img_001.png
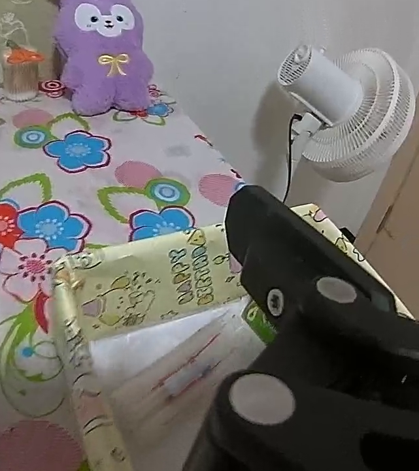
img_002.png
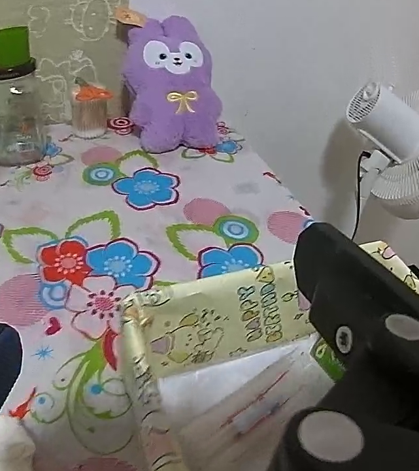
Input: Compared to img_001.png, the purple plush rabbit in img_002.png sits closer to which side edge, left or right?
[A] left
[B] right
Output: [B]
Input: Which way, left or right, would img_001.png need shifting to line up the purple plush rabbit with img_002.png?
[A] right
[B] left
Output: [A]
